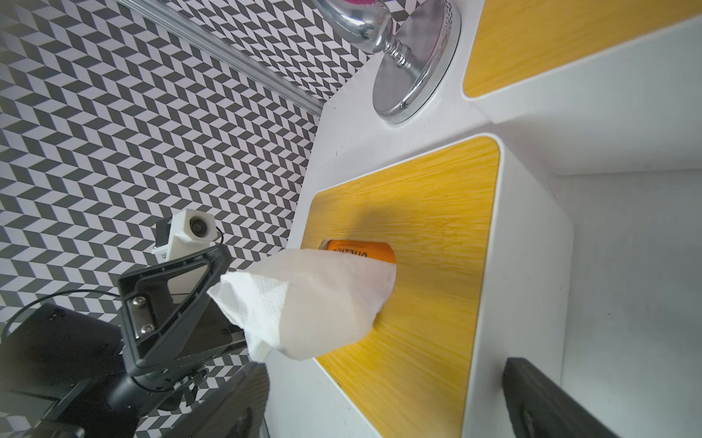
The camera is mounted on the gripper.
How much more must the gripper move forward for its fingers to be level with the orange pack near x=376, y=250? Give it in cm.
6.2 centimeters ahead.
